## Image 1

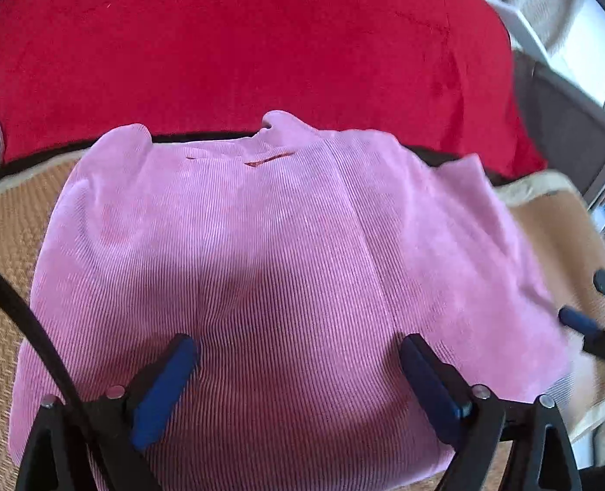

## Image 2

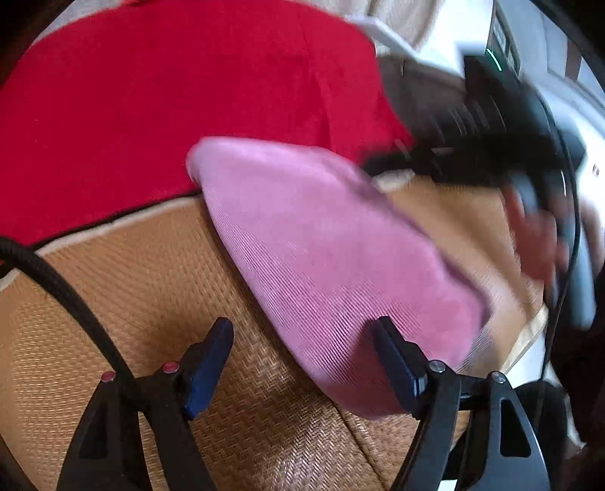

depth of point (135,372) About 14 cm.
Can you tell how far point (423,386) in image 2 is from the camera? Around 7 cm.
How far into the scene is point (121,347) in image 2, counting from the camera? About 15 cm.
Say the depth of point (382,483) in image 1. Around 7 cm.
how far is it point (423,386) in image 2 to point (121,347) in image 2 Best guess: 23 cm.
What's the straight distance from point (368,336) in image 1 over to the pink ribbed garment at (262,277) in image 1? I get 6 cm.
